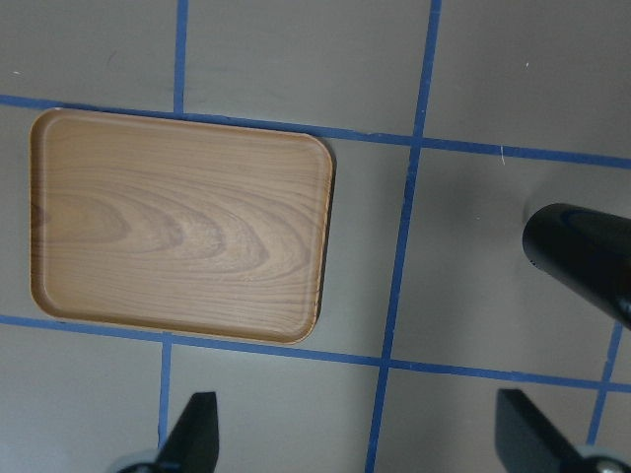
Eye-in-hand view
Question: camera to the tray at <178, 227> distance pls
Answer: 48.3cm, roughly.

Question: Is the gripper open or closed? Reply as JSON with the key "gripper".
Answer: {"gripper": "open"}

Question: How far away does point <563, 244> sit from the point where this was shot?
Answer: Point <563, 244> sits about 36.6cm away.

Question: From where the camera sits, does point <571, 271> lie nearer than point <368, 243>?
Answer: yes

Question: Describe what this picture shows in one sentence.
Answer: An empty brown tray with a wood-grain look lies on a grey surface marked with blue lines, with a dark rounded object at the right edge and dark gripper fingers at the bottom.

Question: Say how far the tray at <178, 227> is from point <543, 303>.
Answer: Around 39.7cm.

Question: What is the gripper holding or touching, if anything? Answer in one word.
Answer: Nothing

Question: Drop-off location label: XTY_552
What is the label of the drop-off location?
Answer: The drop-off location label is XTY_552.

